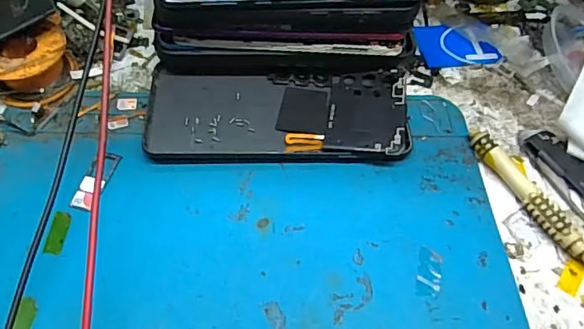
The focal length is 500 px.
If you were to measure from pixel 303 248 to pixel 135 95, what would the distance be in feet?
0.504

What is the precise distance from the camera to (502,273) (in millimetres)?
273

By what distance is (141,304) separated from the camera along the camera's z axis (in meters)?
0.256

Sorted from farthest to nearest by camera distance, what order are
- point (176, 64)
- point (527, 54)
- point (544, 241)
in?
point (527, 54)
point (176, 64)
point (544, 241)

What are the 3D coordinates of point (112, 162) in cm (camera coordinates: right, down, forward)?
(-10.7, -0.2, 29.7)

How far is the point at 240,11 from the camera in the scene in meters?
0.287

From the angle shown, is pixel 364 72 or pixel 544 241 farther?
pixel 364 72

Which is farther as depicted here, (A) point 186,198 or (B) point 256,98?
(B) point 256,98

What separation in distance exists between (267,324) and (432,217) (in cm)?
11.0

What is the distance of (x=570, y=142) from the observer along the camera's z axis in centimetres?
31.1

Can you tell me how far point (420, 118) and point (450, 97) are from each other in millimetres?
32

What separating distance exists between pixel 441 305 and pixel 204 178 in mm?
146

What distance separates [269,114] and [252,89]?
0.023 m

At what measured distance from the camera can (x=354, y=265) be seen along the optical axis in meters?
0.273

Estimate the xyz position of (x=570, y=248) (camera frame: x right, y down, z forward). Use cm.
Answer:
(14.9, 4.4, 27.9)

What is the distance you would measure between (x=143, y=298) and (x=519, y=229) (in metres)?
0.208

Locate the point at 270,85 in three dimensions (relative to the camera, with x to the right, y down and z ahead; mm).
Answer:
(-15, -54, 332)

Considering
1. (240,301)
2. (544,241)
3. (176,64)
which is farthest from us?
(176,64)

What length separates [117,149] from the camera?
0.303 m

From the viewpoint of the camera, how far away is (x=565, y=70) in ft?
1.149

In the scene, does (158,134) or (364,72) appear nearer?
(158,134)

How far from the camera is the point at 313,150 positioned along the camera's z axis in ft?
0.995

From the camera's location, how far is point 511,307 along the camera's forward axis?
264mm
